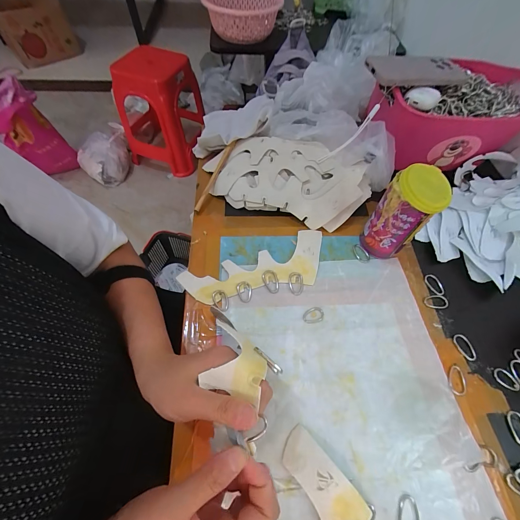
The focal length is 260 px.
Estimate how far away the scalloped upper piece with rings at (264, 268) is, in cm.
38.4
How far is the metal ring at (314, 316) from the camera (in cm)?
35.5
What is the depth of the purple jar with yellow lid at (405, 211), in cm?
36.4
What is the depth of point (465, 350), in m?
0.340
